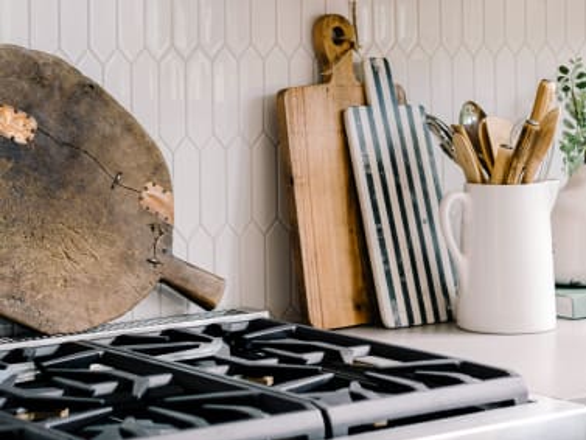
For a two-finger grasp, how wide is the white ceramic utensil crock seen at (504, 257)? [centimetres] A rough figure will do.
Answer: 13
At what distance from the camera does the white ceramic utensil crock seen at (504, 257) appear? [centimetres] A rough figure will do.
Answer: 254
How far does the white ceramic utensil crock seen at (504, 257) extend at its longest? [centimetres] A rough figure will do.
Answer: 21
